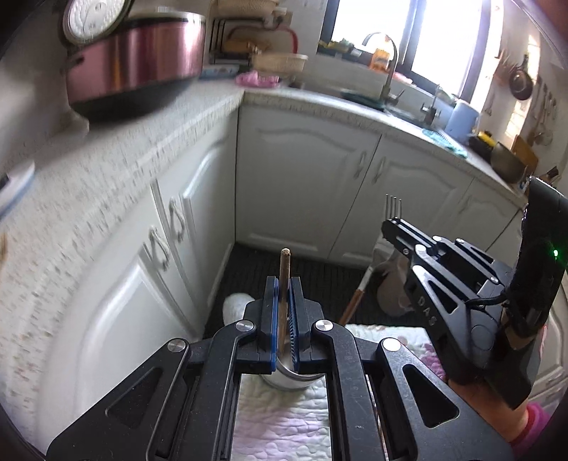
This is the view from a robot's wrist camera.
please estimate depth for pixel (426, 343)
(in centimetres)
I'd say 35.0 centimetres.

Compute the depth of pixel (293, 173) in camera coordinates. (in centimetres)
It's 74.9 centimetres away.

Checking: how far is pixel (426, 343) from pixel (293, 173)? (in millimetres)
Best guess: 654 millimetres.

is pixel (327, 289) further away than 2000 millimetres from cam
no

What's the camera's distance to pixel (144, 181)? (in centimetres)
Roughly 23.2 centimetres.

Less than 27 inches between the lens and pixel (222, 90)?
yes

